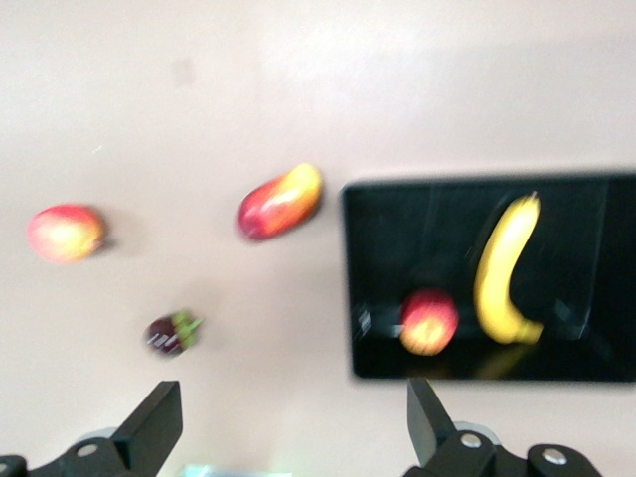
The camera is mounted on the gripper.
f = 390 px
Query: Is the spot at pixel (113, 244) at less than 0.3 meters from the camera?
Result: no
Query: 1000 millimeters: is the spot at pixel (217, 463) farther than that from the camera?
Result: no
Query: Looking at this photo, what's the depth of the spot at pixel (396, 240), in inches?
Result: 19.9 inches
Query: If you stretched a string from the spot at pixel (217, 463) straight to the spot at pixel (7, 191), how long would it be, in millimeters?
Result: 549 millimeters
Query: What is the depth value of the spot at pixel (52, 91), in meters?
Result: 0.502 meters
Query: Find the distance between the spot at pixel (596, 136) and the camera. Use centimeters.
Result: 43.9 centimeters
